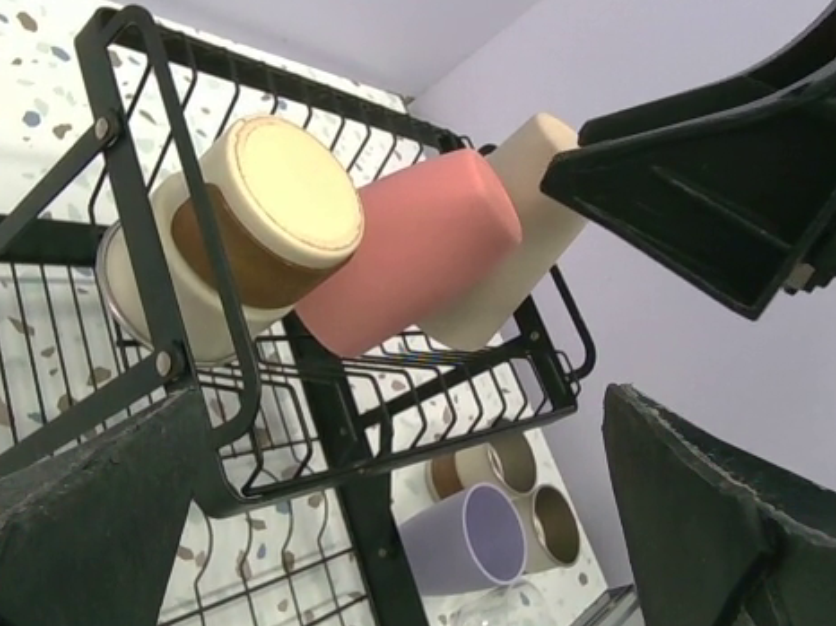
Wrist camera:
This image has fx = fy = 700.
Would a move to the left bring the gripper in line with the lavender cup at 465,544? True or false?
False.
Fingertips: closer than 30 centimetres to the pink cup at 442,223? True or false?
True.
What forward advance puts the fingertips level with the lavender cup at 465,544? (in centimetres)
Approximately 11.9 centimetres.
